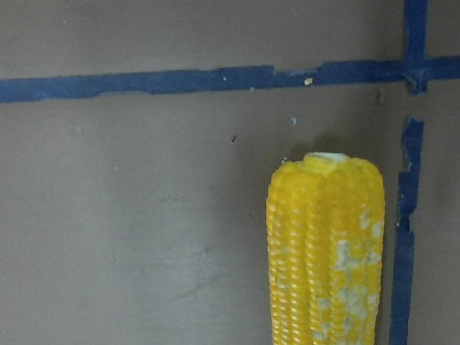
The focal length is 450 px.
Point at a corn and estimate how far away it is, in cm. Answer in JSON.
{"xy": [324, 220], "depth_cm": 18.1}
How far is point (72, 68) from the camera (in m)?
0.190
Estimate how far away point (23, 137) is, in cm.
20.2
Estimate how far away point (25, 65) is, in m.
0.189
